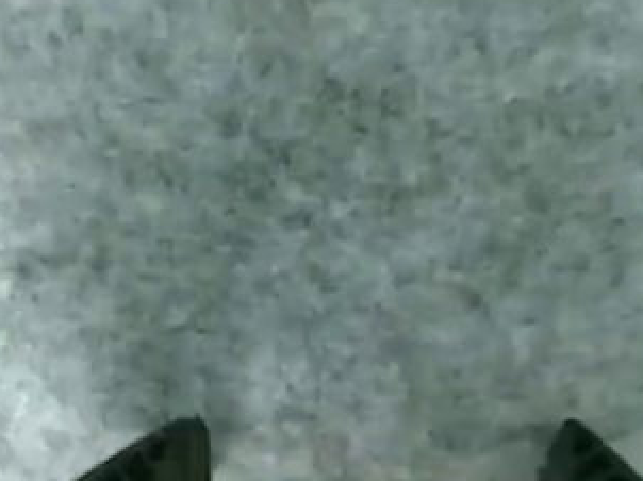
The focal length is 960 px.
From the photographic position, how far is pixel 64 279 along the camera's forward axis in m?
0.114

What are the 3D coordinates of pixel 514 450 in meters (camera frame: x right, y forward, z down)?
(0.025, 0.125, 0.027)

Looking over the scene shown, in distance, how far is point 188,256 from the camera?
0.374ft

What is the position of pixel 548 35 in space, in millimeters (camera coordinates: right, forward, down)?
(25, 109, -22)

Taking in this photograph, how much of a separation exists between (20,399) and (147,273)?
0.077 feet

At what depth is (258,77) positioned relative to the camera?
0.355ft

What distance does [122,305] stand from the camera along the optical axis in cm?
11.5

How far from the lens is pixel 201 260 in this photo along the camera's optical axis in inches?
4.50

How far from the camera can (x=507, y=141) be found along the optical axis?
0.369 feet

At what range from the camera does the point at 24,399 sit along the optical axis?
0.387ft

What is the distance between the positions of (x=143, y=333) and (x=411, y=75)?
4.4 cm

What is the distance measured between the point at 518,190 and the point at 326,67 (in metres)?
0.027

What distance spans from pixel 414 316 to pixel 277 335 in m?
0.017

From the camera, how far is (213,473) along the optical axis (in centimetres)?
12.3

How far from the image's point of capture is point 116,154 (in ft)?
0.360

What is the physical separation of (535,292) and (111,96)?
5.5 cm

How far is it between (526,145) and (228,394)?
4.7 centimetres

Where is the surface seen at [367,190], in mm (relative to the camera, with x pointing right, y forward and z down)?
(5, 113, -6)
